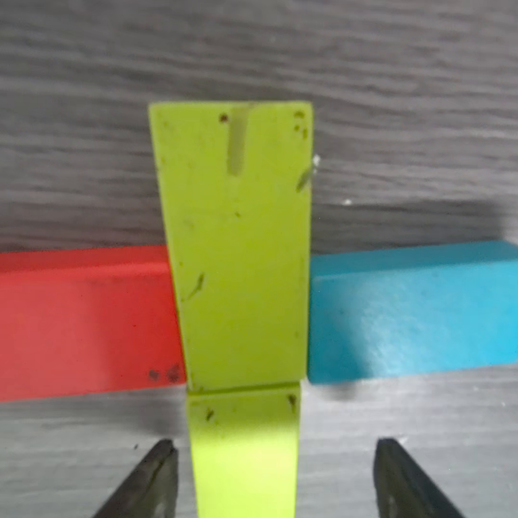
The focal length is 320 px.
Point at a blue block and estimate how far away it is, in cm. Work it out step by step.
Location: (420, 310)
Edges: (420, 247), (431, 372)
Size in the image = sqrt((431 - 420)**2 + (372 - 247)**2) = 125 px
Physical size ~ 3.2 cm
Distance from the camera = focal length * physical size / size in the image = 320 * 3.2 / 125 = 8.2 cm
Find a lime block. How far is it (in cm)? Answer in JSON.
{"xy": [233, 240], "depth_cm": 6.8}
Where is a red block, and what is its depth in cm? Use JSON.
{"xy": [24, 325], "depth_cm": 7.0}
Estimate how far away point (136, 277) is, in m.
0.069
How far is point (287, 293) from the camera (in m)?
0.074
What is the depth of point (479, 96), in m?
0.075
